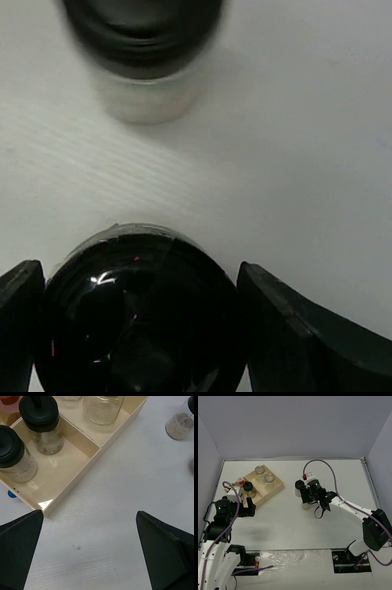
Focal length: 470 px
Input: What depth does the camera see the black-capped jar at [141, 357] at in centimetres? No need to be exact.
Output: About 11 centimeters
